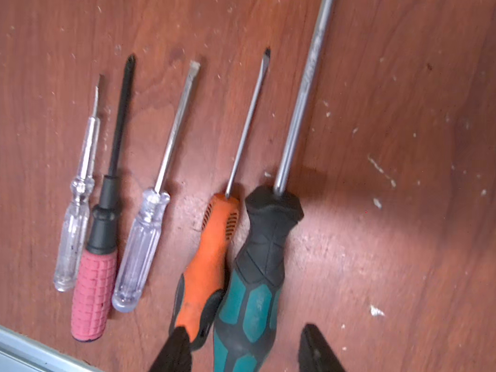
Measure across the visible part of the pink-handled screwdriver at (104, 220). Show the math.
True span: about 16.1 cm
Endpoints: (85, 341), (132, 54)
Span in the image = sqrt((132 - 85)^2 + (341 - 54)^2) = 291 px
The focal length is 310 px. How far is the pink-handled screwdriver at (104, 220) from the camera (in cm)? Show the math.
Distance = focal length * true span / span in the image = 310 * 16.1 / 291 = 17.2 cm
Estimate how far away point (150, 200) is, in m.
0.174
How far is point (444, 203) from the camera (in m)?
0.151
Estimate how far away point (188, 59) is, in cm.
16.7
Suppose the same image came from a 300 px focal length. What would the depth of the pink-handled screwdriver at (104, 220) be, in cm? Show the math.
Distance = focal length * true span / span in the image = 300 * 16.1 / 291 = 16.6 cm
